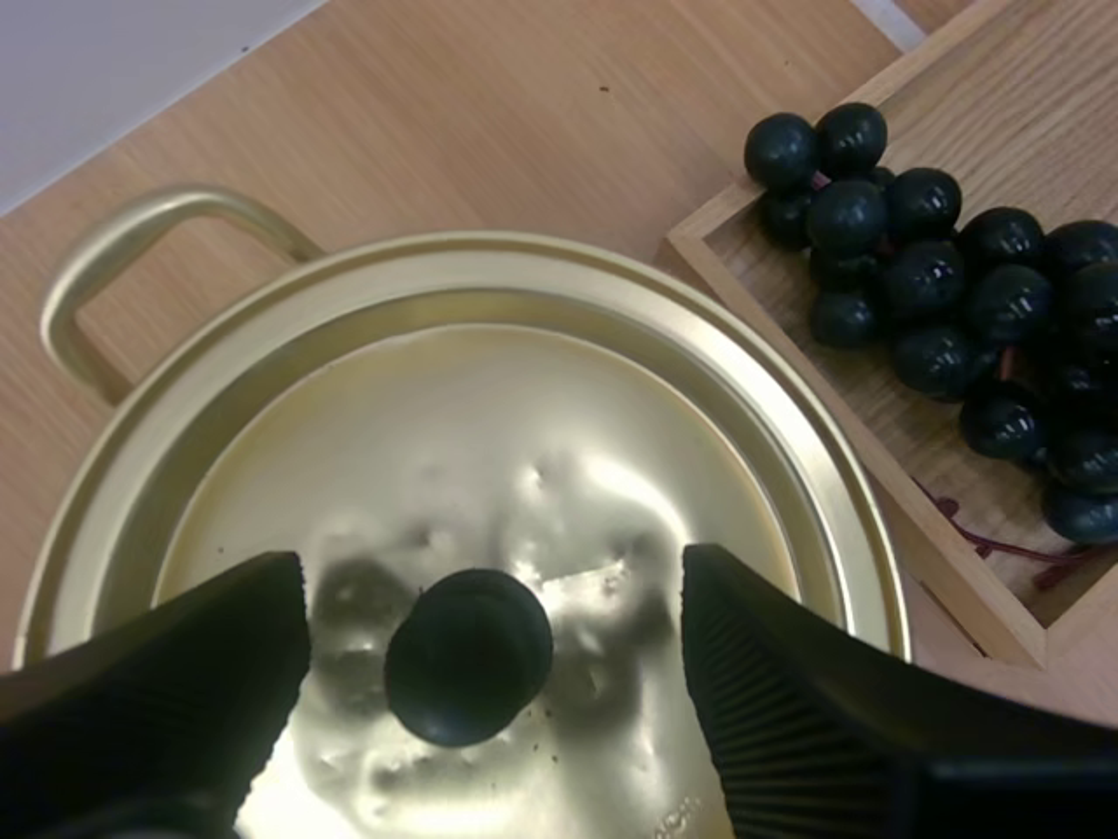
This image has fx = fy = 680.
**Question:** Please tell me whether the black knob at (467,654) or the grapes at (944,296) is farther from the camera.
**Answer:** The grapes.

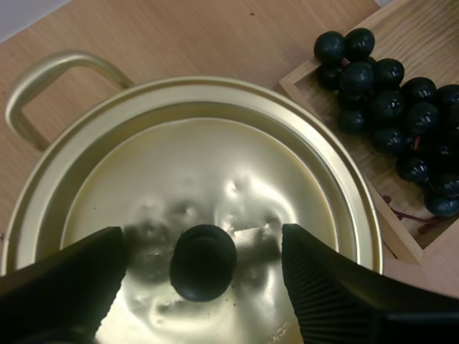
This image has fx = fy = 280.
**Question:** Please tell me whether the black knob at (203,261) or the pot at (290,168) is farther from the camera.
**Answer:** The pot.

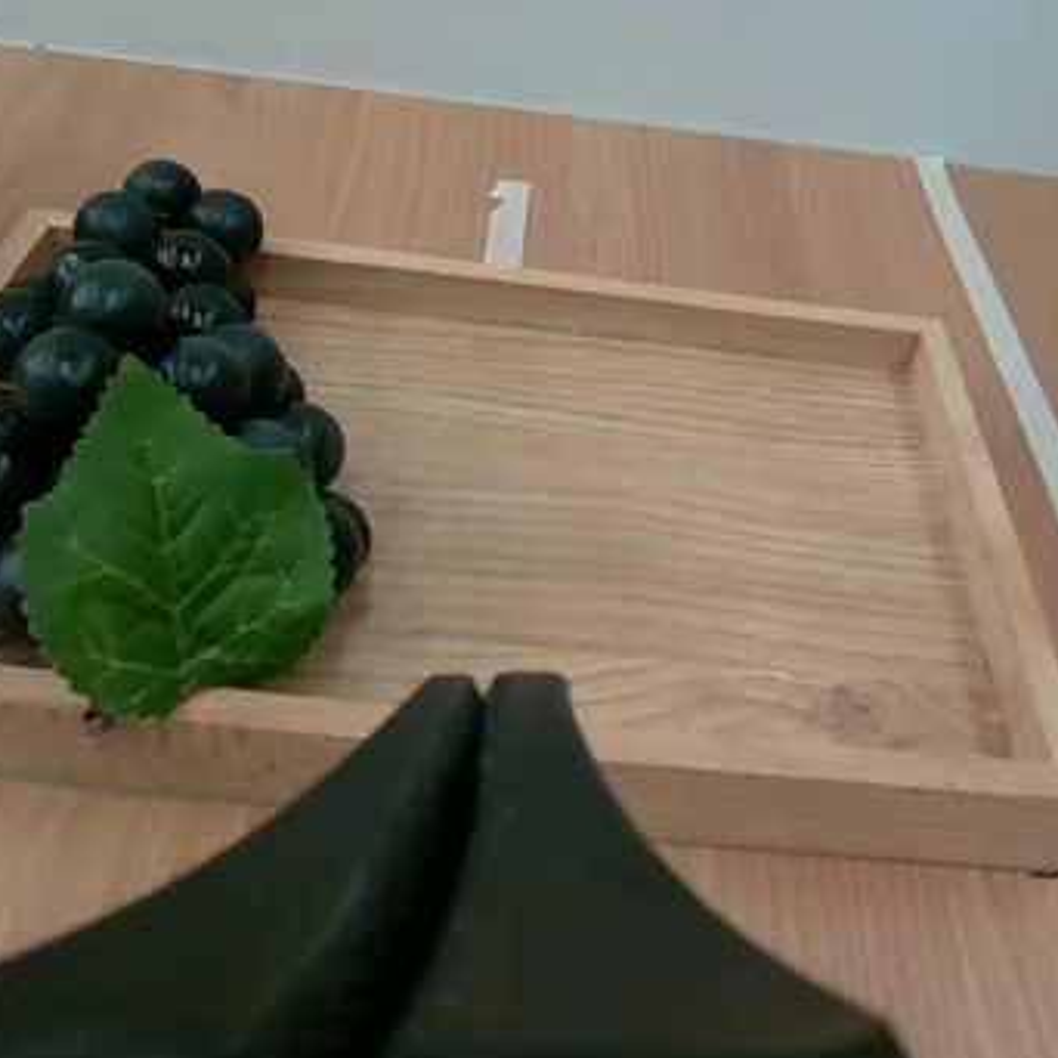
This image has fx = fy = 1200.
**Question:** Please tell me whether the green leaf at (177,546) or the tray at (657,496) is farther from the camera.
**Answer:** The tray.

